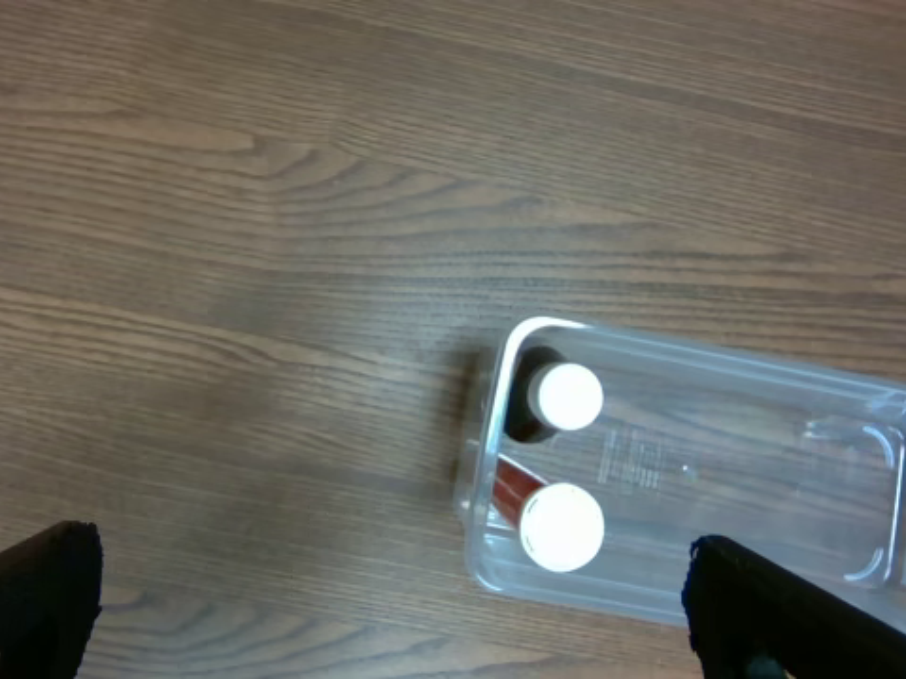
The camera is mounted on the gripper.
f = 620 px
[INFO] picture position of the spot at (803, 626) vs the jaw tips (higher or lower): lower
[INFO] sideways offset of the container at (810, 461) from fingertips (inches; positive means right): 10.9
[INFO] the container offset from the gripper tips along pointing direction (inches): 10.1
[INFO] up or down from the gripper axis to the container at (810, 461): down
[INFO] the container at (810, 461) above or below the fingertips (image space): above
